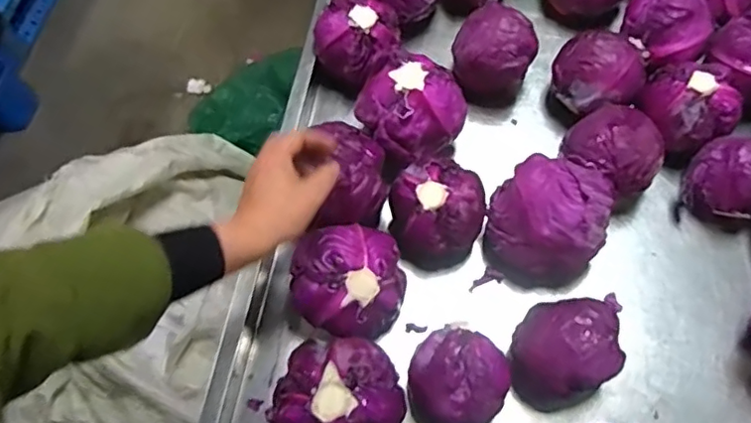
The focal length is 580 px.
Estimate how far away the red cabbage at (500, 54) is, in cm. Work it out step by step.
Edge pixels: (513, 8), (469, 101)
Real span ≈ 13.6 cm
Span in the image = √((513 - 469)² + (101 - 8)²) = 103 px
Depth = focal length × real span / span in the image = 580 × 13.6 / 103 = 76.6 cm
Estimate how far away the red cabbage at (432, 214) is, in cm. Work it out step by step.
Edge pixels: (437, 158), (437, 270)
Real span ≈ 13.2 cm
Span in the image = 270 - 158 = 112 px
Depth = focal length × real span / span in the image = 580 × 13.2 / 112 = 68.4 cm
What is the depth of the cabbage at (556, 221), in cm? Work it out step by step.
Edge pixels: (541, 154), (541, 287)
Real span ≈ 15.1 cm
Span in the image = 287 - 154 = 133 px
Depth = focal length × real span / span in the image = 580 × 15.1 / 133 = 65.8 cm
